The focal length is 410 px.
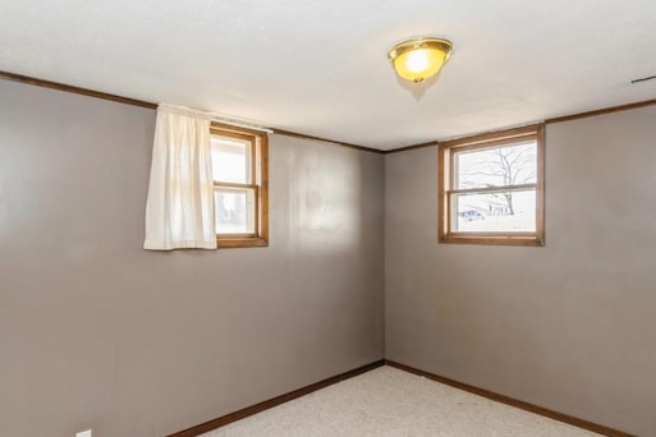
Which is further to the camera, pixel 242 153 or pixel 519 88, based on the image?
pixel 242 153

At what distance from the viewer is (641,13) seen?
1.76 m

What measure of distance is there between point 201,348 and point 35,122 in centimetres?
184

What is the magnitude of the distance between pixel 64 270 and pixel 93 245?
216 millimetres

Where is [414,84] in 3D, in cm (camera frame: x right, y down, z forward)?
(52, -80, 253)

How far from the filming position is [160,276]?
2778mm

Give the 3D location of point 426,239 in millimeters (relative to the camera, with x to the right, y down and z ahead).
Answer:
(995, 222, 4230)

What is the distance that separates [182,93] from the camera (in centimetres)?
262

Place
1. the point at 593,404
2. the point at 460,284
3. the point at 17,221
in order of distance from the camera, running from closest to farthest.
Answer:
the point at 17,221 → the point at 593,404 → the point at 460,284

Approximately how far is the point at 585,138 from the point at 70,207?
3.64 metres

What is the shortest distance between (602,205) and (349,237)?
214 cm

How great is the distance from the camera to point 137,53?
6.58 ft

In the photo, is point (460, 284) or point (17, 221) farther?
point (460, 284)

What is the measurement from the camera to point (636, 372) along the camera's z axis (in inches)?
117

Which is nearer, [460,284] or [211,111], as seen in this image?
[211,111]

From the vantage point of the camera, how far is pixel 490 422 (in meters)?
3.24

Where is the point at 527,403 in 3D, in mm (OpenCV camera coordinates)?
(1669, 1559, 3472)

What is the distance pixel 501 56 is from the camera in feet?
7.08

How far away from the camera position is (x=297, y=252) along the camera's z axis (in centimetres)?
375

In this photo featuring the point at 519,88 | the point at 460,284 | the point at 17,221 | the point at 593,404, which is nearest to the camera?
the point at 17,221

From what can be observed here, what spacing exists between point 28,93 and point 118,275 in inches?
46.1

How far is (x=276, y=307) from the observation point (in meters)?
3.54

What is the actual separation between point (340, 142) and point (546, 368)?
106 inches
